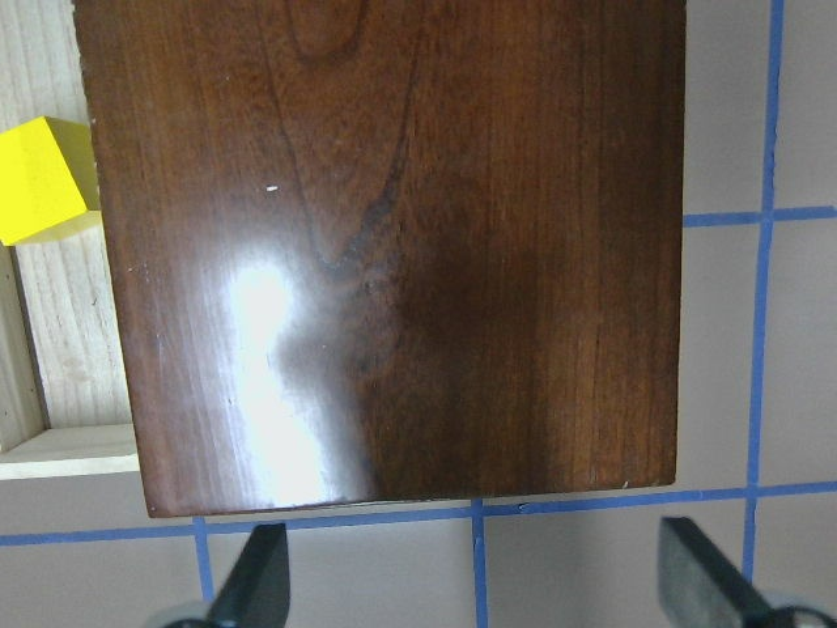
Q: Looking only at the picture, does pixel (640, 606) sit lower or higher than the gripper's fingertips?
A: lower
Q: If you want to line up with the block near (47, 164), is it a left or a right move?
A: left
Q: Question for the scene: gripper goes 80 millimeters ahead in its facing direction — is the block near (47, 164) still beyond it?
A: yes
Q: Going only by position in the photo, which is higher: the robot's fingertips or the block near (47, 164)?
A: the block near (47, 164)
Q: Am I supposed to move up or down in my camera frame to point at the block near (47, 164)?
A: up
